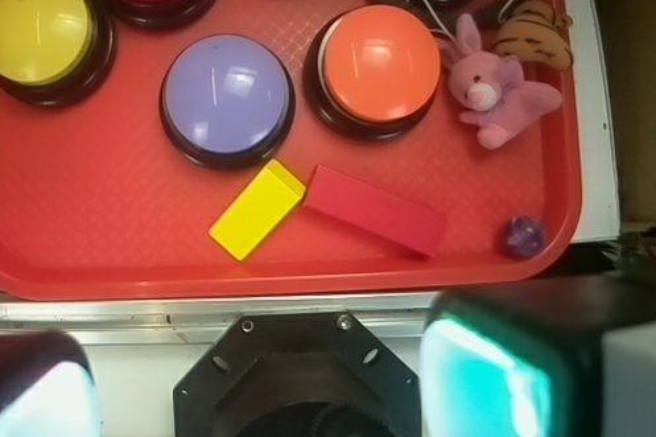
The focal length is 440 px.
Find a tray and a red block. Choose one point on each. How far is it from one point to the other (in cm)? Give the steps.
Tray: at (102, 263), depth: about 28.3 cm
Red block: at (374, 210), depth: about 27.4 cm
Difference across the image: about 17.8 cm
Depth difference = 28.3 - 27.4 = 0.9 cm
Total distance = sqrt(difference across the image^2 + depth difference^2) = sqrt(17.8^2 + 0.9^2) = 17.8 cm
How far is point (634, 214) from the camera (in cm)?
29.5
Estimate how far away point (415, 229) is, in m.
0.275
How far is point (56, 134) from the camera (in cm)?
28.5
